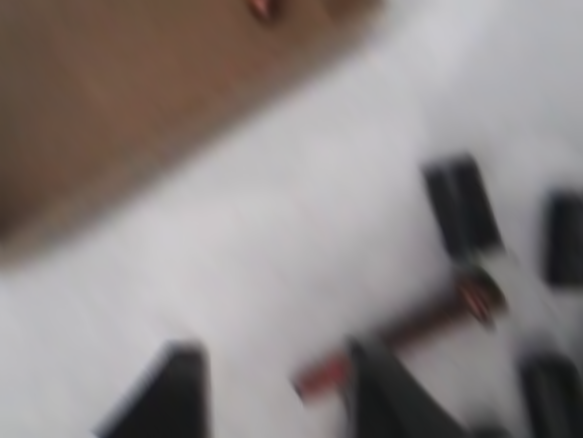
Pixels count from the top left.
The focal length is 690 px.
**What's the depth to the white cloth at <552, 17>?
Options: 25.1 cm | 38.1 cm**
25.1 cm

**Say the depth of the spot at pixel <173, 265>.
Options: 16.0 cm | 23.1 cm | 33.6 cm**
23.1 cm

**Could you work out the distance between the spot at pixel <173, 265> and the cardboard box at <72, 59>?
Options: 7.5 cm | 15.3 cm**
7.5 cm

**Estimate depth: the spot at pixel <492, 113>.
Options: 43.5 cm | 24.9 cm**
24.9 cm

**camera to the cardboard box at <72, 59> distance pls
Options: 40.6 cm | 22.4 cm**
22.4 cm

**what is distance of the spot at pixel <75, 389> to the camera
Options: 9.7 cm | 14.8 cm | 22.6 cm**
22.6 cm

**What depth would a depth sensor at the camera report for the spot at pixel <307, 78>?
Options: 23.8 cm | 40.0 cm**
23.8 cm

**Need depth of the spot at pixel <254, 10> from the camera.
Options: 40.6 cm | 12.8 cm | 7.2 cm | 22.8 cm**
22.8 cm

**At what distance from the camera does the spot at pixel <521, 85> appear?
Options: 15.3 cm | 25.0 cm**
25.0 cm

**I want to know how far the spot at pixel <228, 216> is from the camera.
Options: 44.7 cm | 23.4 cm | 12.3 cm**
23.4 cm

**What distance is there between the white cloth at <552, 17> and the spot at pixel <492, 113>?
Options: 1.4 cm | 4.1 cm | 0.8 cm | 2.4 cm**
4.1 cm

